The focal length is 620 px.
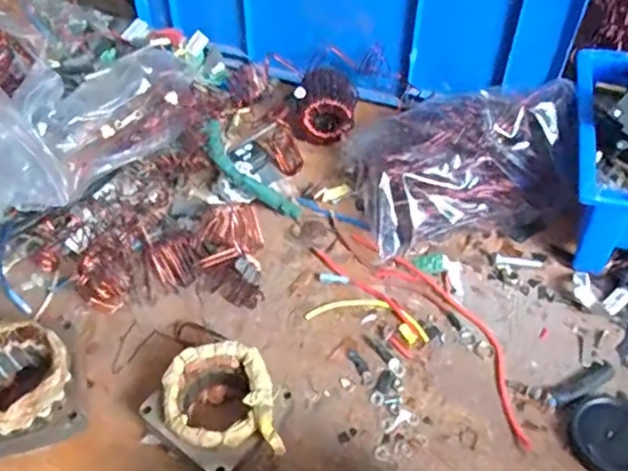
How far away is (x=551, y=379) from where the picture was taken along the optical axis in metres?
0.450

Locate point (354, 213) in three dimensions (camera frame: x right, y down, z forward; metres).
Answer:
(0.036, -0.020, 0.562)

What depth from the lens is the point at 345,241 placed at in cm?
54.1

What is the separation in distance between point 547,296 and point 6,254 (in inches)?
17.55

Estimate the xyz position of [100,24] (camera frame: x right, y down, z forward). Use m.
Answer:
(-0.247, -0.245, 0.723)

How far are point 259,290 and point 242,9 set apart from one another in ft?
1.116

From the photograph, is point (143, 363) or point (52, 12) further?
point (52, 12)

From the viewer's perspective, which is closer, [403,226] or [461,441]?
[461,441]

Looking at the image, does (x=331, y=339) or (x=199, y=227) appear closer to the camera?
(x=331, y=339)

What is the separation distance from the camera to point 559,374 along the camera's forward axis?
0.452 m

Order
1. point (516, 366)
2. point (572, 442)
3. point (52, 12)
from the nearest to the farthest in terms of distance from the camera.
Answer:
1. point (572, 442)
2. point (516, 366)
3. point (52, 12)

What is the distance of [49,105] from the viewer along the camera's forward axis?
55.8 centimetres

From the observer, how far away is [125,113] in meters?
0.564

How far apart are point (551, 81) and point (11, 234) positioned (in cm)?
49.2

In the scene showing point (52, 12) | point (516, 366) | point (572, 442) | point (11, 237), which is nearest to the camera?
point (572, 442)

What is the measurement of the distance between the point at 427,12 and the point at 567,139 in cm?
17.3

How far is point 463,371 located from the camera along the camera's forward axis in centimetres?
45.8

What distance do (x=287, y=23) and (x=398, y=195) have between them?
258mm

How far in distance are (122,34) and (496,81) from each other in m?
0.414

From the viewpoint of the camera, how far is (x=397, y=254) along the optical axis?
1.693 feet

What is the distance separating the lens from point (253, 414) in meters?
0.378

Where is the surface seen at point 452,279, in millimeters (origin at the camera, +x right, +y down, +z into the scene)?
(113, 36, 511)

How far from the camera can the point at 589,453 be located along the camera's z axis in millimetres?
408
